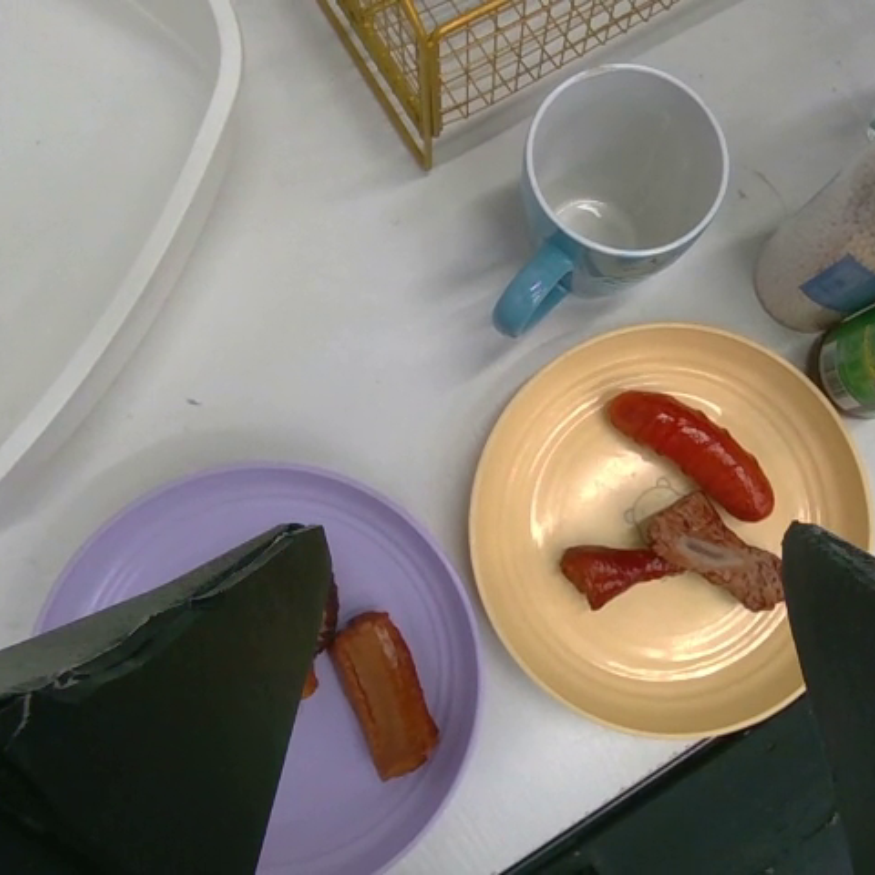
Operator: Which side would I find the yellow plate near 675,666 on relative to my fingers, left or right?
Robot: I'm going with right.
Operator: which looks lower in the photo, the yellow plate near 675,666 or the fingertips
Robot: In the photo, the yellow plate near 675,666 appears lower than the fingertips.
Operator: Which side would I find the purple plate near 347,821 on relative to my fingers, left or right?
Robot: I'm going with left.
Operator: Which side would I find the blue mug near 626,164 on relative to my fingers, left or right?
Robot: I'm going with right.
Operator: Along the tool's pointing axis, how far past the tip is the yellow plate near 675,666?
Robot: That'd be 3.3in.
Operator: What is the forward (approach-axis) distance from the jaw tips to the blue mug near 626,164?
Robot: Approximately 10.2in.
